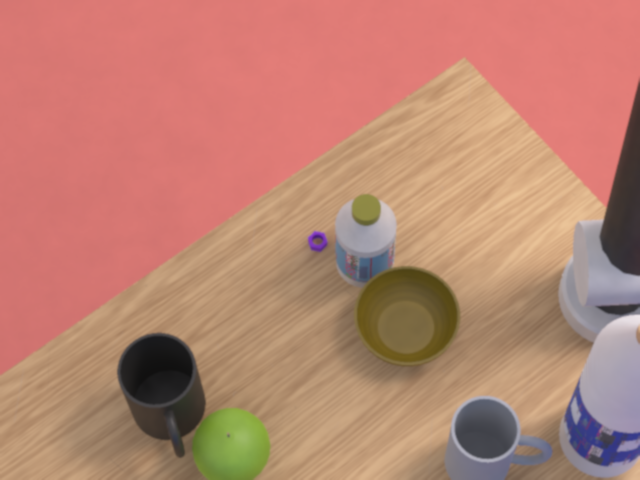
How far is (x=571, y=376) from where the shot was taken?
1.609 m

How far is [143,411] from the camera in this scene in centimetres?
150.8

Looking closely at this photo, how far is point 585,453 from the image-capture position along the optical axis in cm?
151.7

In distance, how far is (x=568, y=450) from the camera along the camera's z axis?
5.101ft

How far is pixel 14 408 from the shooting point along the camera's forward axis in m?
1.605

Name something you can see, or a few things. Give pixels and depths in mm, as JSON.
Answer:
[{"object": "bowl", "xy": [407, 316], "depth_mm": 1636}, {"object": "mug", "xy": [488, 439], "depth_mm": 1578}]

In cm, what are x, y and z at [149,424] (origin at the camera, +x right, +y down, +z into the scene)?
(-17.4, 18.8, 154.5)

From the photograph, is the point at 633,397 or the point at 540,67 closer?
the point at 633,397

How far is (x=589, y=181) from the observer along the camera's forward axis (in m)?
2.541

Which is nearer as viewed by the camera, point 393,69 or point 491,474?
point 491,474

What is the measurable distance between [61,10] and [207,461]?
54.50 inches

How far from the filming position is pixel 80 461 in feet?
5.185

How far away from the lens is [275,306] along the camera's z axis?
1.648 metres

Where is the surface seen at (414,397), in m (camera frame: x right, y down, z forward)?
(0.100, 0.166, 1.603)

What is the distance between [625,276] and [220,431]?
0.432 metres

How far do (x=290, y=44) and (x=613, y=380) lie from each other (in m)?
1.428

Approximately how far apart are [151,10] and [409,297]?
1219mm

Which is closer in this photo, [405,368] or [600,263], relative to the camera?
[600,263]
